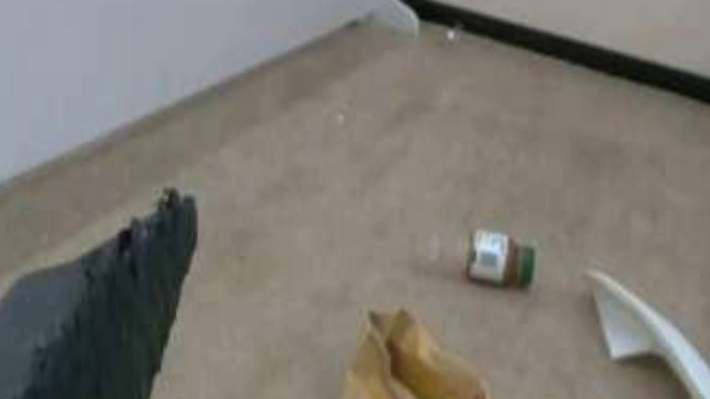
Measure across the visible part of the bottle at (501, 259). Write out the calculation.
Real size ≈ 9.1 cm
Edges: (469, 254), (534, 265)
Apparent size = √((534 − 469)² + (265 − 254)²) = 66 px
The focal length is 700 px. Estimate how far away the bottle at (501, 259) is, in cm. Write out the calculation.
Depth = focal length × real size / apparent size = 700 × 9.1 / 66 = 96.5 cm
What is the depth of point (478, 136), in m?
1.400
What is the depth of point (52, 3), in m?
0.998
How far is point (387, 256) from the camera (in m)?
1.008
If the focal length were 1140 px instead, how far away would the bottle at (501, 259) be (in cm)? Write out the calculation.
Depth = focal length × real size / apparent size = 1140 × 9.1 / 66 = 157.2 cm
